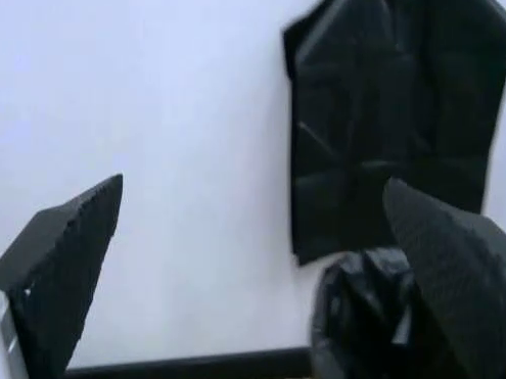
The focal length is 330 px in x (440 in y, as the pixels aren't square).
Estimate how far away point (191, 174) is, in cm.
52.3
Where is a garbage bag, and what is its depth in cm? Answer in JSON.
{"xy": [398, 60], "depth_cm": 45.9}
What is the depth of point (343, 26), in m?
0.446
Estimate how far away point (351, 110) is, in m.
0.471
